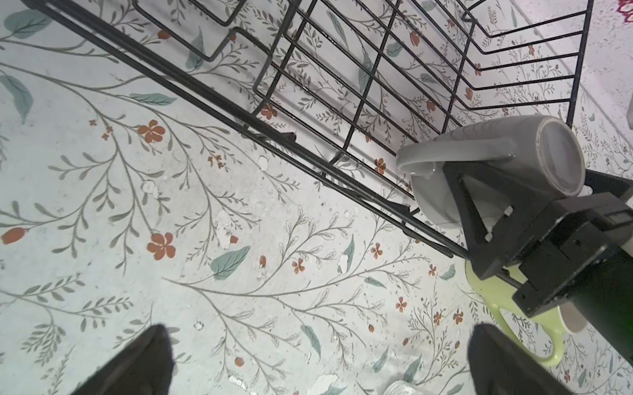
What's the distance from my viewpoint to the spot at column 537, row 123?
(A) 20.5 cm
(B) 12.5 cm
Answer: (A)
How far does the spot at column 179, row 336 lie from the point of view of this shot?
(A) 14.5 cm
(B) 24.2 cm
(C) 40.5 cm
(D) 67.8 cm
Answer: (B)
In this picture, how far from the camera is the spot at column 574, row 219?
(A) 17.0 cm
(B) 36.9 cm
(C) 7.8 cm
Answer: (A)
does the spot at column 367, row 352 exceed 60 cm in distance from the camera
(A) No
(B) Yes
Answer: (A)
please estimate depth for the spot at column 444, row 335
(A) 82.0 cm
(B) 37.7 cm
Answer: (B)
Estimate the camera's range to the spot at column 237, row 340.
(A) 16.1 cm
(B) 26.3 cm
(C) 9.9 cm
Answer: (B)
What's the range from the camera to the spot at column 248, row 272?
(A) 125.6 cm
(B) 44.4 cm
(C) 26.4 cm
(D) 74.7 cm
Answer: (C)
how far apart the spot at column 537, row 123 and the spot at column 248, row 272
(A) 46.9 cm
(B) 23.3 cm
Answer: (B)
